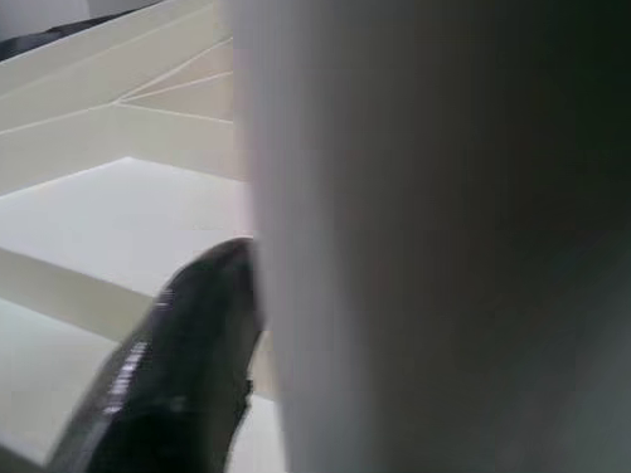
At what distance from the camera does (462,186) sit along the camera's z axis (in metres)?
0.05

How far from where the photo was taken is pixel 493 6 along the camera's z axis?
1.82 inches

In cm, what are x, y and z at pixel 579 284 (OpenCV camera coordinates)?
(3.0, 0.5, 5.7)

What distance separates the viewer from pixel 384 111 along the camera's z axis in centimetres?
5.2

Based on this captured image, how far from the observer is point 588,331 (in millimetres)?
60

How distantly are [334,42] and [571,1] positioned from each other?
23mm

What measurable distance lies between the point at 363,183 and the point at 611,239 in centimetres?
2.8

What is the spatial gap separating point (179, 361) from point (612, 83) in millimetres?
58

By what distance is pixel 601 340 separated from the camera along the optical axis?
6.1cm

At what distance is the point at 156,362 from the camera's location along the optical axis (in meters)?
0.07

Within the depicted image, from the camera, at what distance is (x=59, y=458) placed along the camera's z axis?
62 millimetres

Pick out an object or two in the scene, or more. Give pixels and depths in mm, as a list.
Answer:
- leg [472,211]: 53 mm

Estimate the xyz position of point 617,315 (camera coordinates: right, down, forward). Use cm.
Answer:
(3.6, 0.9, 6.0)

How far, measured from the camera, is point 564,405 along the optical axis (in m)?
0.07

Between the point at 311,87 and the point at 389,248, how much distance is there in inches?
0.79
